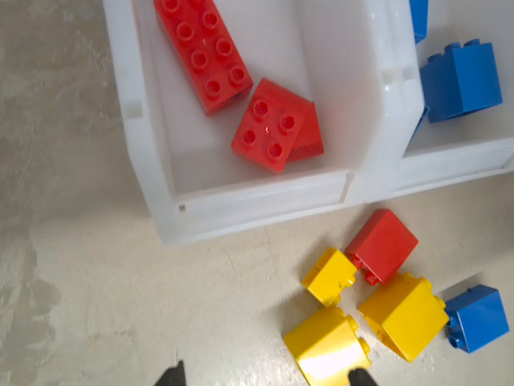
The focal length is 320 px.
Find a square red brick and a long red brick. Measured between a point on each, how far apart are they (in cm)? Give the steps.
Square red brick: pixel (271, 131), depth ≈ 18.1 cm
Long red brick: pixel (202, 47), depth ≈ 18.5 cm
Gap in the image plane ≈ 6.0 cm
Depth gap = 18.5 - 18.1 = 0.4 cm
Total distance = √(gap in the image plane² + depth gap²) = √(6.0² + 0.4²) = 6.0 cm
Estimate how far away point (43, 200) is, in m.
0.188
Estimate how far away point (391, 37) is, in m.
0.146
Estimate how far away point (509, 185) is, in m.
0.256
